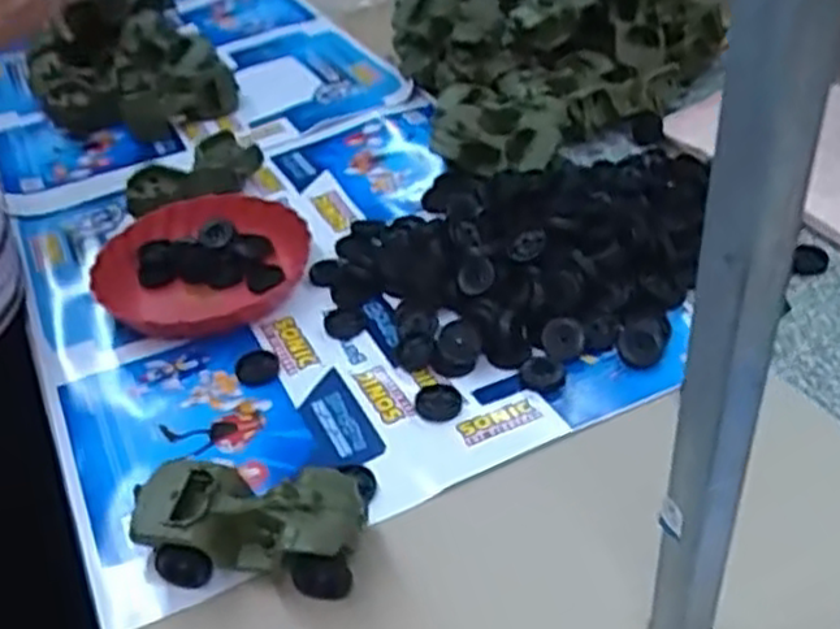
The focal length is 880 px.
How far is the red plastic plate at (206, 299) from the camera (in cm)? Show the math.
Edge pixels: (90, 290), (310, 243)
Physical size ≈ 26.1 cm
Size in the image = √((310 - 90)² + (290 - 243)²) = 225 px
Depth = focal length · physical size / size in the image = 880 · 26.1 / 225 = 102.1 cm
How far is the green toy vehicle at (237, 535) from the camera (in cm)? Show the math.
Edge pixels: (129, 523), (359, 534)
Physical size ≈ 18.5 cm
Size in the image = √((359 - 129)² + (534 - 523)²) = 230 px
Depth = focal length · physical size / size in the image = 880 · 18.5 / 230 = 70.8 cm
